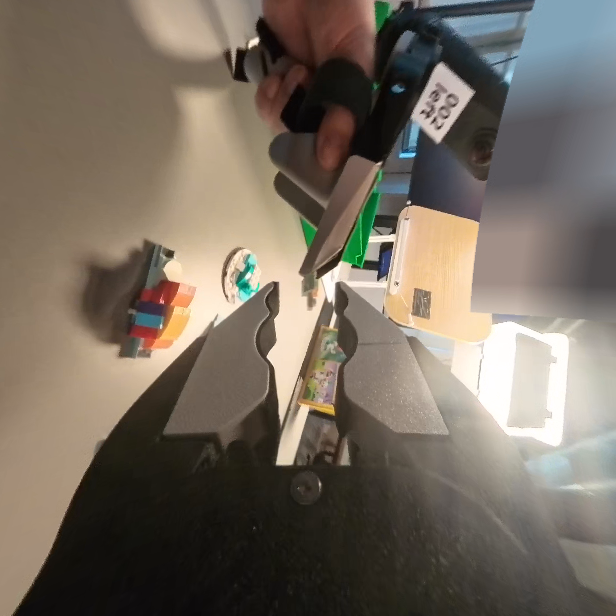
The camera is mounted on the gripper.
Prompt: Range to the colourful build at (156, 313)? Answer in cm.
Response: around 17 cm

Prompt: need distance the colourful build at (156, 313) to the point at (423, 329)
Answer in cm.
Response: around 52 cm

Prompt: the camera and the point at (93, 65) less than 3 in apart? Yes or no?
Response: no

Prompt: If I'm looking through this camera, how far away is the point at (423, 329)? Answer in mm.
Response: around 550 mm

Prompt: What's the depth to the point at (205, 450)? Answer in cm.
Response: around 6 cm

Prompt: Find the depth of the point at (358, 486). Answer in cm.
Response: around 5 cm

